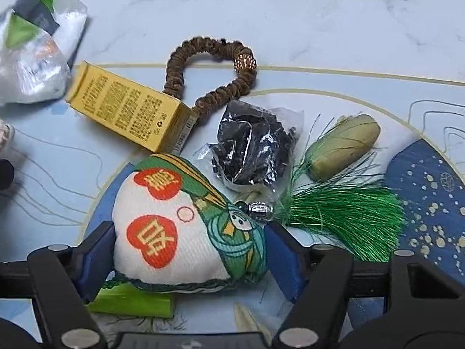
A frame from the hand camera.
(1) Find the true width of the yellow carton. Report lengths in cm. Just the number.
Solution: 3.0
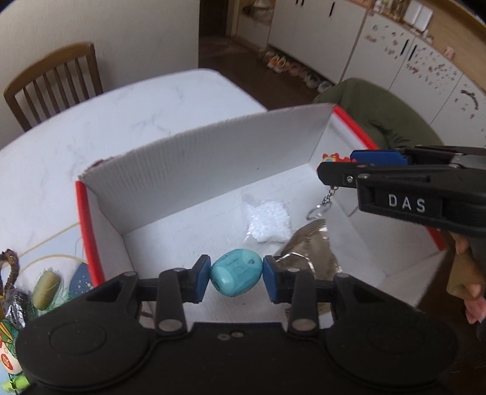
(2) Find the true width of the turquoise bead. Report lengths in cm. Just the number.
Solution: 3.5
